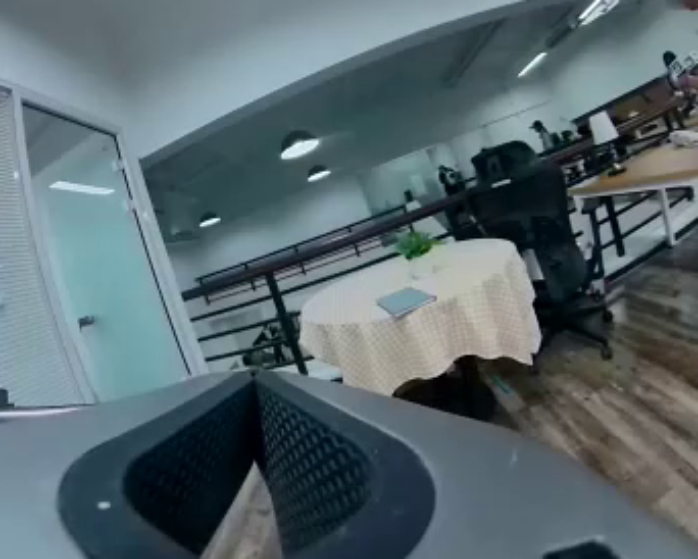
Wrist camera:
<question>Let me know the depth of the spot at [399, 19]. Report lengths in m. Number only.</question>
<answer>1.82</answer>
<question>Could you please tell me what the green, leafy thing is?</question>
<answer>It is a small potted-style plant.</answer>
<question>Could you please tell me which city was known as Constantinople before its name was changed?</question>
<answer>Istanbul</answer>
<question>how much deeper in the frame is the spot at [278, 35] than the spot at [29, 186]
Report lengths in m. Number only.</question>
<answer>0.93</answer>
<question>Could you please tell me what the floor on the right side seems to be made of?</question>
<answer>The floor seems to be made of wood or wood-look planks.</answer>
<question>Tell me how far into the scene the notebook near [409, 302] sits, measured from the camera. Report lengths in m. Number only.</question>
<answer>1.08</answer>
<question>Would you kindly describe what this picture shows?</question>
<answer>It is a tilted view of an upstairs office area with a cloth-covered round table, a black office chair, a railing, hanging lamps and a glass door, with part of a gripper in the foreground.</answer>
